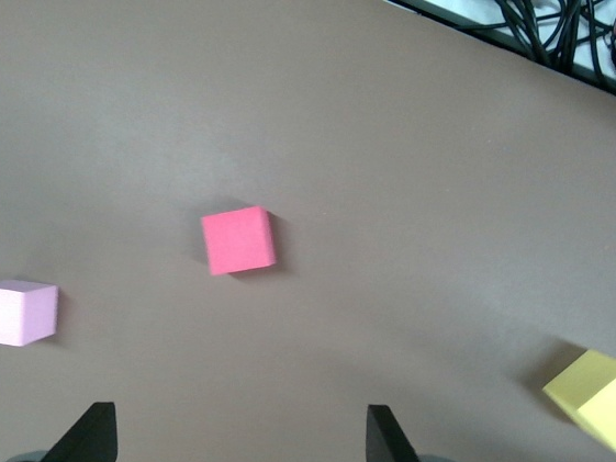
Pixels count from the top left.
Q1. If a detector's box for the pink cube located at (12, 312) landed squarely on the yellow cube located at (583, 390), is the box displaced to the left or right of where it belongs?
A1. right

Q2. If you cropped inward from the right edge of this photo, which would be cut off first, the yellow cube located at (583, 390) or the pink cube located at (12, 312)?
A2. the yellow cube

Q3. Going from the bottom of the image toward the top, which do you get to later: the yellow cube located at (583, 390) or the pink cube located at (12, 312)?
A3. the pink cube

